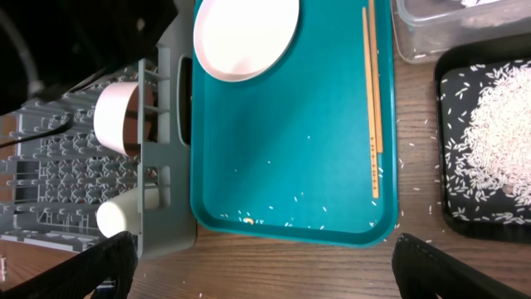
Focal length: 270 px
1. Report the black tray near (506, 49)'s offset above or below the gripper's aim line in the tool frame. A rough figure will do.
2 in up
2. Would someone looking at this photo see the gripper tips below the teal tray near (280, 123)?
Yep
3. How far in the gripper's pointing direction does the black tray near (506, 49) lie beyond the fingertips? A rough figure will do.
About 8 in
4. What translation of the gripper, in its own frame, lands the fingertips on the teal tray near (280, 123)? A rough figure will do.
1 in right, 2 in down, 12 in forward
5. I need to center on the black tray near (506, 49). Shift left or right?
Right
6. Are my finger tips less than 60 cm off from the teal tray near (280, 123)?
Yep
